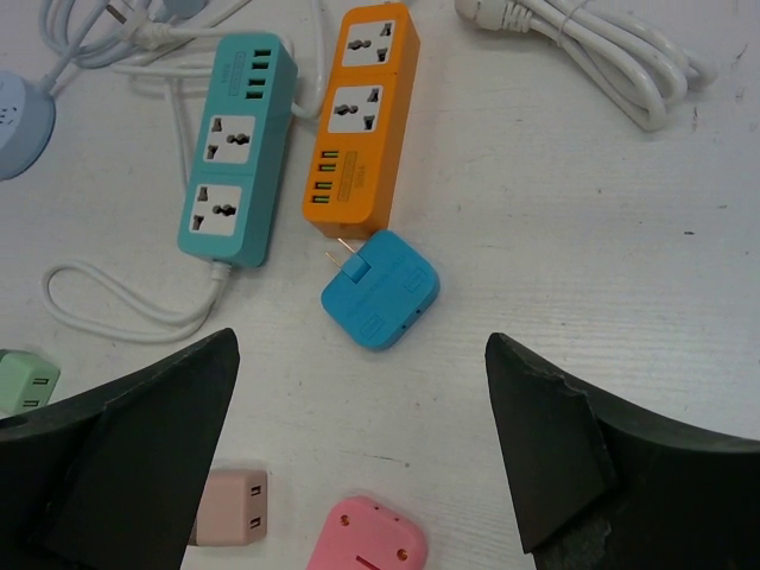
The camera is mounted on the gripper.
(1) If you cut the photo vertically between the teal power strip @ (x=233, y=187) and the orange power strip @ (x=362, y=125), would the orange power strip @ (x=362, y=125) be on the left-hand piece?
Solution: No.
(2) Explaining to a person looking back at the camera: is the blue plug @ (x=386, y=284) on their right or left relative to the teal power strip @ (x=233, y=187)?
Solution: Left.
